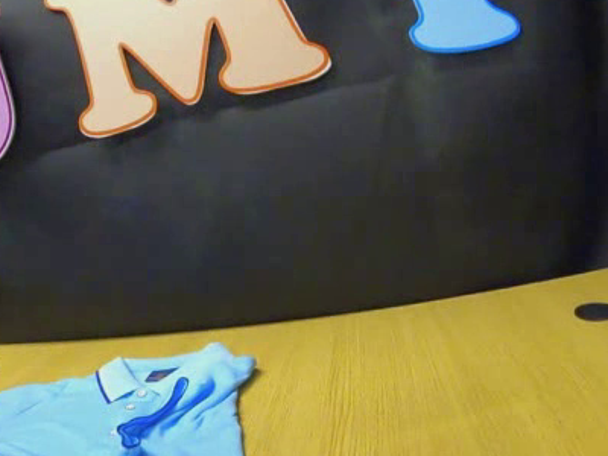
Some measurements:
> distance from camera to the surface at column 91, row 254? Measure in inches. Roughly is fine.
26 in
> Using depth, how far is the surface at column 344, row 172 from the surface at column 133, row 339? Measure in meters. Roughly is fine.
0.41 m
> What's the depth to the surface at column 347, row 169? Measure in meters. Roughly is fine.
0.64 m
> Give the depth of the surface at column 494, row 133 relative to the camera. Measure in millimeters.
628 mm
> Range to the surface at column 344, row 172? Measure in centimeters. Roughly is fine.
64 cm
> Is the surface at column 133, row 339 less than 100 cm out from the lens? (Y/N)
Y
